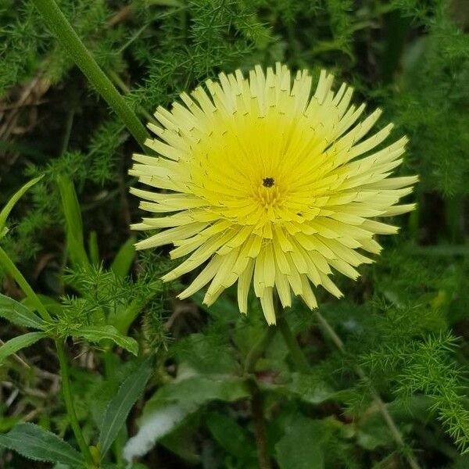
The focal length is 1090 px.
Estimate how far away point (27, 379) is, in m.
0.241
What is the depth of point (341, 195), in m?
0.191
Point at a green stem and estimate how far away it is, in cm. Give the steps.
Position in the image: (69, 405)
Opposite edges: (55, 341), (88, 466)
Size in pixels = √((88 - 55)² + (466 - 341)²) = 129 px
Physical size ≈ 2.3 cm
Depth = focal length · physical size / size in pixels = 1090 · 2.3 / 129 = 19.4 cm
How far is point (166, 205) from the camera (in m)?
0.193
